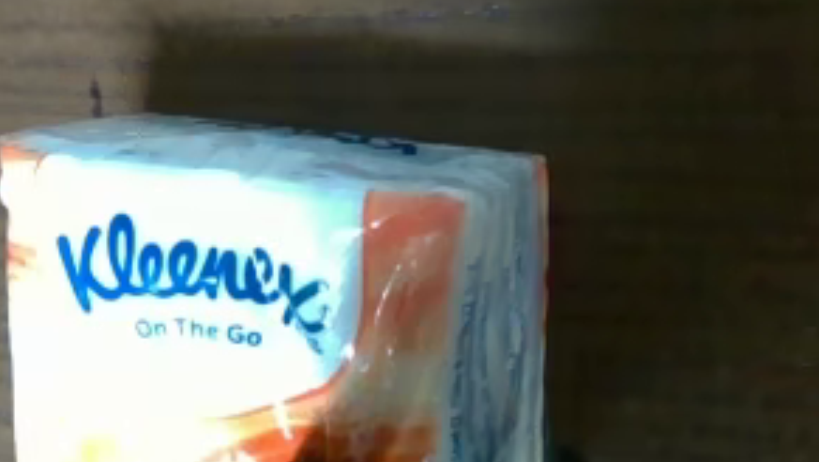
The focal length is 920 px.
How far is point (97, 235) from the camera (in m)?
0.089
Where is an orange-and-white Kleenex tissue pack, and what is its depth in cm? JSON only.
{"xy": [280, 277], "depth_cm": 8.3}
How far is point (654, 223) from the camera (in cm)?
9.5
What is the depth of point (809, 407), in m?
0.093
